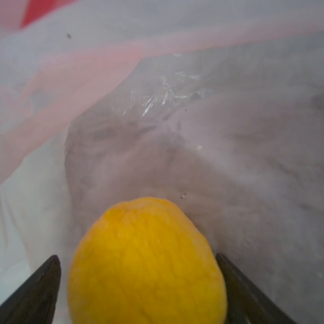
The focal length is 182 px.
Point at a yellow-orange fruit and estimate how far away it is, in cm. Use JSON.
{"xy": [145, 269], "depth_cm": 6.7}
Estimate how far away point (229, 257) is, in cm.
9.4
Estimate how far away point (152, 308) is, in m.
0.063
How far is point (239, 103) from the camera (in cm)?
10.2
